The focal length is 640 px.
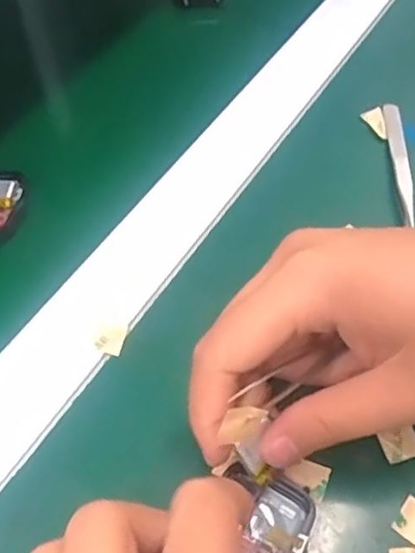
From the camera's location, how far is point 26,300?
1.15 metres

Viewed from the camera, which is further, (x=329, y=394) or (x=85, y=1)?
(x=85, y=1)

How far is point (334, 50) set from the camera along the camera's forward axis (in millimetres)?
486

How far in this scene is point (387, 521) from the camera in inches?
9.39

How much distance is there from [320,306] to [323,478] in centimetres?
8.2

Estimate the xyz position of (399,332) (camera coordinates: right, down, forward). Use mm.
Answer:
(62, 18, 205)

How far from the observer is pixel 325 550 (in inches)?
9.17

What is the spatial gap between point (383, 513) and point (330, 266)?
0.339 feet

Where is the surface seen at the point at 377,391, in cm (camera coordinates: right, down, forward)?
(5.8, 3.9, 21.4)

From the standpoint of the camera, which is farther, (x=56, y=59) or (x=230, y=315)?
(x=56, y=59)

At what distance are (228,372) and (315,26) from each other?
35.3cm

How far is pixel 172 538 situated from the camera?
0.17 metres

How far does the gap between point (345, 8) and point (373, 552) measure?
38.6 cm

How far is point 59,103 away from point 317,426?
81.2 cm

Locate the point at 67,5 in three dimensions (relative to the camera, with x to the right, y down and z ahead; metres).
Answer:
(-0.184, -0.356, 0.854)

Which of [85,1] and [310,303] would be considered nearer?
[310,303]

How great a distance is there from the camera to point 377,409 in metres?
0.21

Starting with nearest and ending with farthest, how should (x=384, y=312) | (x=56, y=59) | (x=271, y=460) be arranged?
(x=384, y=312) → (x=271, y=460) → (x=56, y=59)

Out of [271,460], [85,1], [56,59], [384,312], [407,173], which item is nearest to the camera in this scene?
[384,312]

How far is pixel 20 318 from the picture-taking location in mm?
1155

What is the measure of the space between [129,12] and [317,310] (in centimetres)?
163.9

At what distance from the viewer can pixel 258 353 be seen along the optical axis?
0.21 metres

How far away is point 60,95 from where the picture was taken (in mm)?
923
